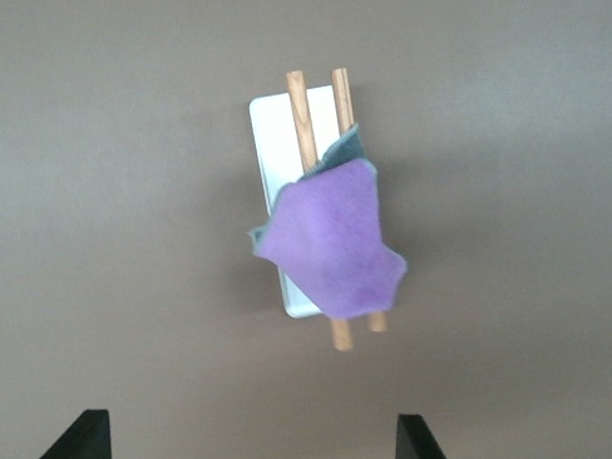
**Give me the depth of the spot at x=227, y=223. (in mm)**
535

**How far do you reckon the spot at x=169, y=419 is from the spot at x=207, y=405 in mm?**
47

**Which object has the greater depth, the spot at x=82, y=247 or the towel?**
spot at x=82, y=247

